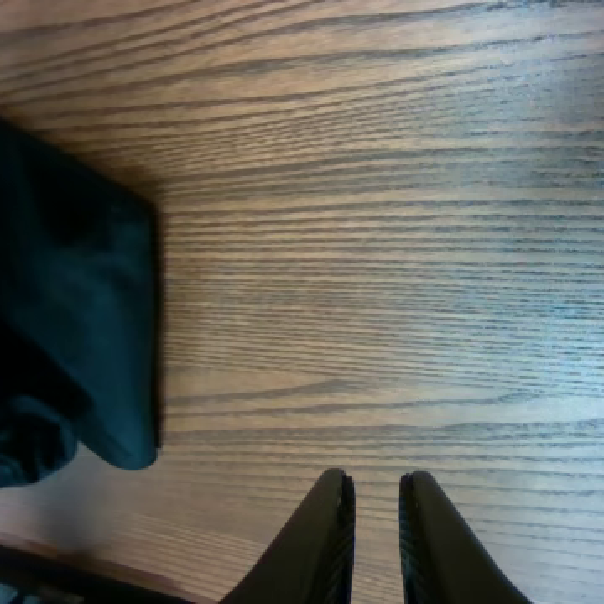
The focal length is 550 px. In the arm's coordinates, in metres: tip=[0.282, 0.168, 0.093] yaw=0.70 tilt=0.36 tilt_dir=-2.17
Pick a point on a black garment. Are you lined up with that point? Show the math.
Black garment: at (0, 242)
Spot straight below the gripper: (482, 259)
Gap right in the picture ≈ -0.190 m
Gap up in the picture ≈ -0.013 m (as if seen from straight overhead; perspective puts the point's pixel above the landing spot)
Picture right, in the arm's axes = (cos(yaw), sin(yaw)) = (cos(0.70), sin(0.70)) = (0.765, 0.644)
Picture up, in the arm's axes = (-sin(yaw), cos(yaw)) = (-0.644, 0.765)
Move = gap right × picture right + gap up × picture up = -0.190 × (0.765, 0.644) + (-0.013) × (-0.644, 0.765) = (-0.137, -0.132) m
New position = tip + move = (0.282, 0.168) + (-0.137, -0.132) = (0.145, 0.036) m
Length of the move = √((-0.137)² + (-0.132)²) = 0.190 m
Lined up (within 0.02 m)? 0.190 ≥ 0.02, so no
